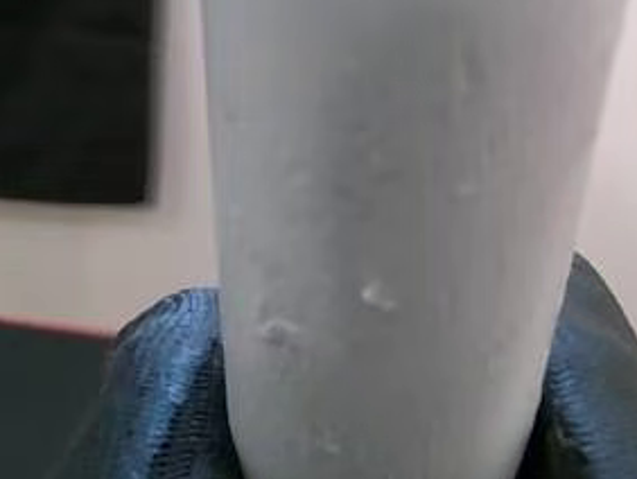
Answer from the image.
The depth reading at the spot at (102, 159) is 91.6 cm.
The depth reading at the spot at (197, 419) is 6.5 cm.
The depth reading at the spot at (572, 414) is 6.5 cm.
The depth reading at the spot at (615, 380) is 6.8 cm.
